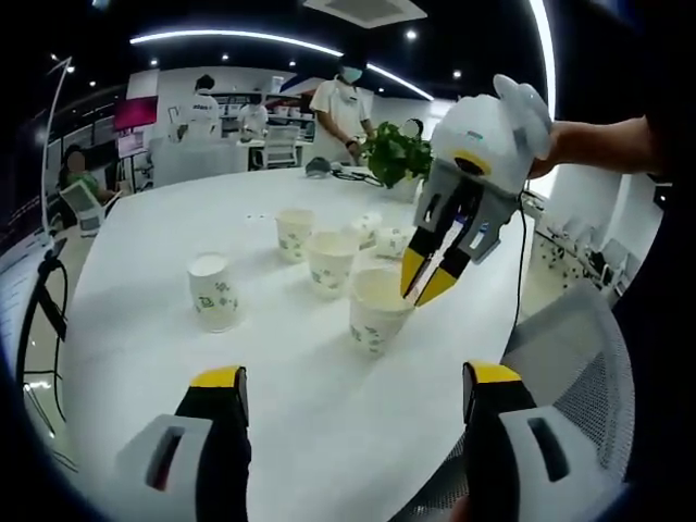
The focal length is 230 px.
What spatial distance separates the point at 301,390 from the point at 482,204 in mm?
255

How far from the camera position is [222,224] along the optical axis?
1.649 feet

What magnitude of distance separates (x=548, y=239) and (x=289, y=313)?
18.537ft

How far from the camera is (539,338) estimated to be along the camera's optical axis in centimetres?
28.5

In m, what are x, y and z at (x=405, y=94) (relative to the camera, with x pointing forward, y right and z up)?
(4.843, 1.355, 4.477)

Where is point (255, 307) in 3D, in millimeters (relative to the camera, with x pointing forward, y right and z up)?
(308, -144, -66)

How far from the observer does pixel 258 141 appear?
2.575 meters

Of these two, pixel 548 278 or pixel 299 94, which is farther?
pixel 299 94

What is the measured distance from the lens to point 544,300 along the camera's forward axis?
6.225ft

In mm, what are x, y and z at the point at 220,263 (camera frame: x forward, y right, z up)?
(242, -160, -2)

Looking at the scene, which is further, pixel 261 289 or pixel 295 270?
pixel 295 270

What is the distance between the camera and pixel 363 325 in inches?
9.35

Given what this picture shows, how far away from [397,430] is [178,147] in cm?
120.7

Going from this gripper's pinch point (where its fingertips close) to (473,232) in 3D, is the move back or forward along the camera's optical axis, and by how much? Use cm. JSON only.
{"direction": "forward", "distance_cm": 5.0}

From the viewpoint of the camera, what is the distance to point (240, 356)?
236 mm

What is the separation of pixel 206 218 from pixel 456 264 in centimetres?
60.5

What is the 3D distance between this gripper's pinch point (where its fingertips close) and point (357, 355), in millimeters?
163

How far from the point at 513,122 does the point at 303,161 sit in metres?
3.348

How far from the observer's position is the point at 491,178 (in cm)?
13.0

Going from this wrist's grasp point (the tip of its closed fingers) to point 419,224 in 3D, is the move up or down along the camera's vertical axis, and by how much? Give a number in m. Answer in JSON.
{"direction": "up", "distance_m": 0.085}

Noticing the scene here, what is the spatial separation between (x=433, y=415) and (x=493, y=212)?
0.222 meters

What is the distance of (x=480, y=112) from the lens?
104mm

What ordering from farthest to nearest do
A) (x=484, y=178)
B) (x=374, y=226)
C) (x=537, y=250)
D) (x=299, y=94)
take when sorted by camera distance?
(x=299, y=94)
(x=537, y=250)
(x=374, y=226)
(x=484, y=178)

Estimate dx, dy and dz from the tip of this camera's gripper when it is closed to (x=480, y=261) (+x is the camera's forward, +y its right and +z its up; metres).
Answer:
(0.055, 0.112, 0.051)

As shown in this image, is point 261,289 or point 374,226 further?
point 374,226

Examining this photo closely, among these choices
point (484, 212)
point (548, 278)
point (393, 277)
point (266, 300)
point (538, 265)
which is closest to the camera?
point (484, 212)

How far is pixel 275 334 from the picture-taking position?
27.7 centimetres
